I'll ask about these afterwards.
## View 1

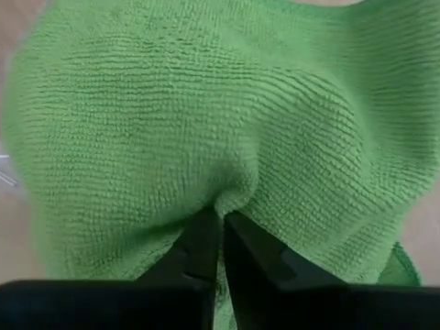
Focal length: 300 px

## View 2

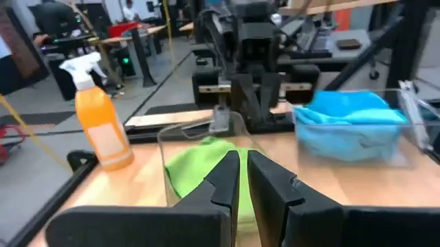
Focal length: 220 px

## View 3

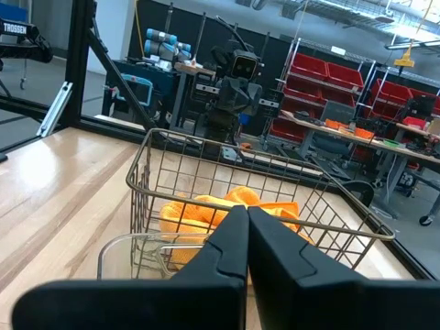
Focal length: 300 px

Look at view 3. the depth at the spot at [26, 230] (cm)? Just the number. 34.3
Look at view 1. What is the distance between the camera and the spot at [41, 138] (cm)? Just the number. 8.8
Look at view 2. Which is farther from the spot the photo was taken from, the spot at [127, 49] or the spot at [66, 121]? spot at [127, 49]
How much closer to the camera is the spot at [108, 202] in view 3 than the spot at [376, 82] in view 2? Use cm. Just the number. 233.4
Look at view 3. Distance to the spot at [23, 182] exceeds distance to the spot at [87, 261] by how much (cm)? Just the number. 11.4
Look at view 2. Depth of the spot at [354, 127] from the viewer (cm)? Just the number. 38.8
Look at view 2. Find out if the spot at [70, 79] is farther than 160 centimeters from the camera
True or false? True
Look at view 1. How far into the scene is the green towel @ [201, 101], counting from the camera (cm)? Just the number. 8.9
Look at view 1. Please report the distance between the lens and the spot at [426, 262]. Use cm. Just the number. 21.9
